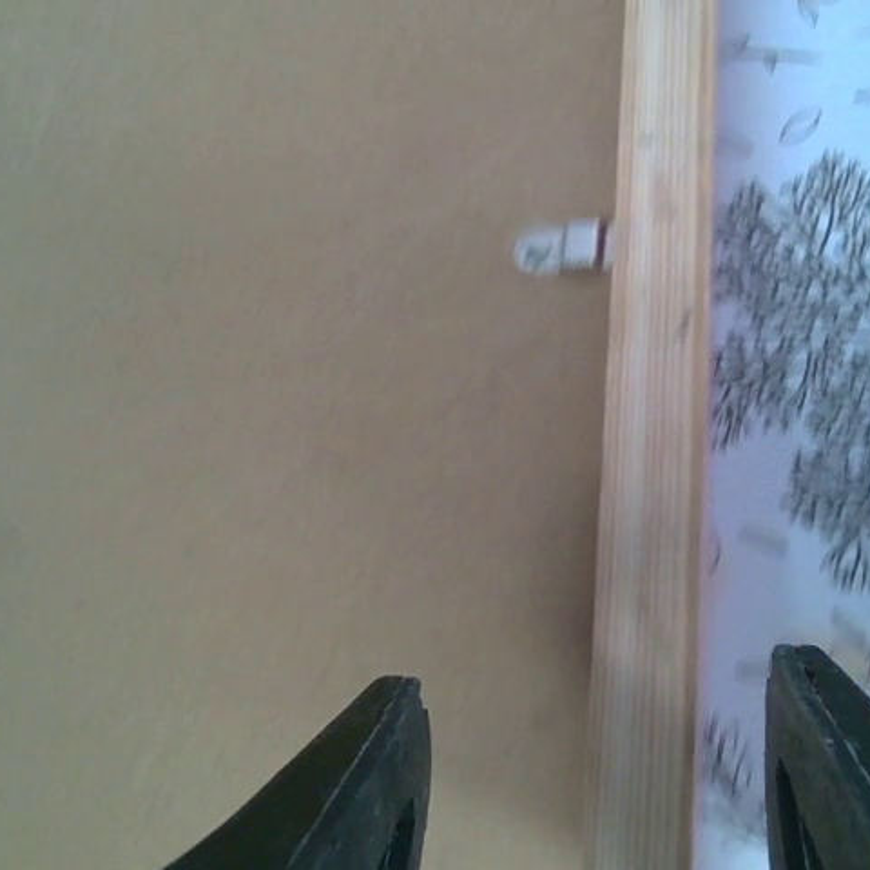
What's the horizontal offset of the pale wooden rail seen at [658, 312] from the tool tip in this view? Right 0.015m
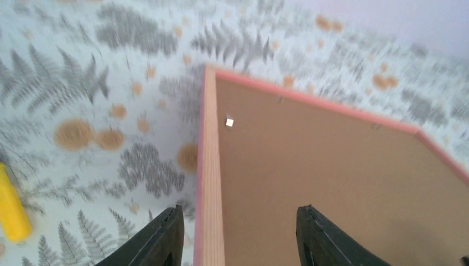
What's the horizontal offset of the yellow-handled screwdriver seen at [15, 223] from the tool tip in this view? Left 0.215m
